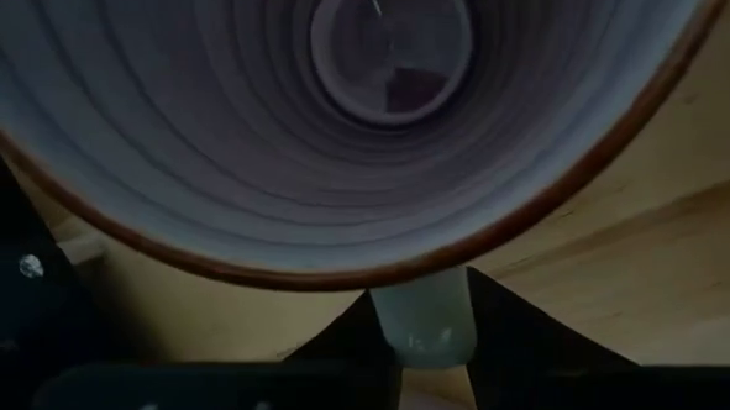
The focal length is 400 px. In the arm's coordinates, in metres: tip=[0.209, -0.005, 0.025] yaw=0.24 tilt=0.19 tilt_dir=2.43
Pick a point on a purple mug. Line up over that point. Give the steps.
Purple mug: at (369, 115)
Going straight down, the gripper lands at: (435, 287)
Offset right in the image ~ -0.022 m
Offset up in the image ~ 0.048 m
Image right, in the arm's axes = (cos(yaw), sin(yaw)) = (cos(0.24), sin(0.24)) = (0.971, 0.238)
Image up, in the arm's axes = (-sin(yaw), cos(yaw)) = (-0.238, 0.971)
Move = offset right * image right + offset up * image up = -0.022 * (0.971, 0.238) + 0.048 * (-0.238, 0.971) = (-0.033, 0.041) m
Target = tip + move = (0.209, -0.005) + (-0.033, 0.041) = (0.176, 0.036) m
Distance to move = sqrt((-0.033)**2 + 0.041**2) = 0.053 m
Lined up before moving (within 0.02 m)? 0.053 >= 0.02, so no
